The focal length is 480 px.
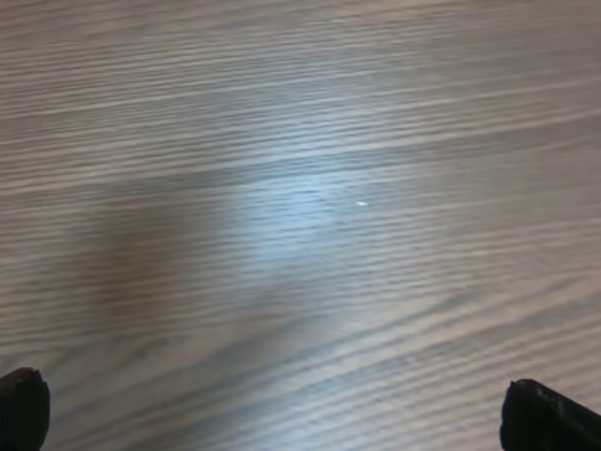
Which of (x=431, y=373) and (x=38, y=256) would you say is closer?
(x=38, y=256)

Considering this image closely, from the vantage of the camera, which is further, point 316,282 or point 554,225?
point 554,225

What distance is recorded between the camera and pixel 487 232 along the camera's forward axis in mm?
299

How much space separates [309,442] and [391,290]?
0.104 metres

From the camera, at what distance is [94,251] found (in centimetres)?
26.6

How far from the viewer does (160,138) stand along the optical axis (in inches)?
10.68

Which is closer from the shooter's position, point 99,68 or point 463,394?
point 99,68

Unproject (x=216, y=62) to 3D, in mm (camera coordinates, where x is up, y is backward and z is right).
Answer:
(95, -276, -49)

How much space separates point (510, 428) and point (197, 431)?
0.221m

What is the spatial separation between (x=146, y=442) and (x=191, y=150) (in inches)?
6.73

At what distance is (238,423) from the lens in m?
0.278

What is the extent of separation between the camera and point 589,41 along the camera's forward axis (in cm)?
30.9

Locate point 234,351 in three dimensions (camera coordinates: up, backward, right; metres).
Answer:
(-0.074, -0.278, -0.039)

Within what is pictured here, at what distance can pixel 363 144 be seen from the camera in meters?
0.288

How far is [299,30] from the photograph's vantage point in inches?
11.12

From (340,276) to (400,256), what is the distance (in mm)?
39

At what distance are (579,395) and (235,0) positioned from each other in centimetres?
32.4

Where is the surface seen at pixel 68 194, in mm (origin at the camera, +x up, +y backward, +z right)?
(18, -264, -132)

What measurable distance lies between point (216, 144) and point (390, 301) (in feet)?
0.457

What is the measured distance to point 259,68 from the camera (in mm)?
279

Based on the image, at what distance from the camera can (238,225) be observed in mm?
278
